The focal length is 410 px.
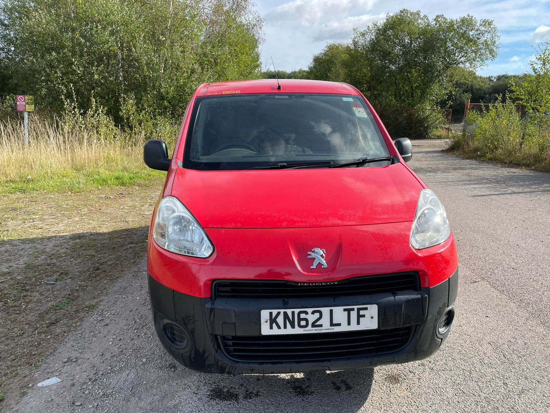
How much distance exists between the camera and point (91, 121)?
11447mm

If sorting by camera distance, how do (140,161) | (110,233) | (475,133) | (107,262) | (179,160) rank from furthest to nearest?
(475,133) > (140,161) > (110,233) > (107,262) > (179,160)

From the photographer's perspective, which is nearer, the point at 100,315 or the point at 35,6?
the point at 100,315

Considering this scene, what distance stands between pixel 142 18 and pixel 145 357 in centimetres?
1358

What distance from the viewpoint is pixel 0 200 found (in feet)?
22.5

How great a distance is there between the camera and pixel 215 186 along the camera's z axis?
2.37 metres

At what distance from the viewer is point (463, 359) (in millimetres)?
2505

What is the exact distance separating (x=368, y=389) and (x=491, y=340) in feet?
3.40

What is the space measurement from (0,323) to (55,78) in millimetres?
12284

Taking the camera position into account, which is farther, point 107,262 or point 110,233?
point 110,233

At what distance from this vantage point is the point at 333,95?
3378 millimetres

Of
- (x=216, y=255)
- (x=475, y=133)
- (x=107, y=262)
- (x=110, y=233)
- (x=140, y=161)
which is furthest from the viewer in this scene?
(x=475, y=133)

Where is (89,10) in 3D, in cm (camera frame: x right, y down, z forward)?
(-579, -611, 1287)

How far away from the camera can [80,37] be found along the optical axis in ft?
42.2

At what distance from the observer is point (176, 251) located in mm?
2029

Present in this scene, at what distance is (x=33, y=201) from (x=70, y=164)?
268 centimetres

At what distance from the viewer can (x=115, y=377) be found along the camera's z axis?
2.35m

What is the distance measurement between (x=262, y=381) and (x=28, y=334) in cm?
172

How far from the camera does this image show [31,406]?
2.12 m

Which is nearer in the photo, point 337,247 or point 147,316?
point 337,247

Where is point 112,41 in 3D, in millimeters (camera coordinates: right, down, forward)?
(-5128, -5187, 12983)

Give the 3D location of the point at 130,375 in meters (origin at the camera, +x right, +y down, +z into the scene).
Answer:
(-0.83, 0.97, 2.36)

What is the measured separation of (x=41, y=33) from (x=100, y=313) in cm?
1318
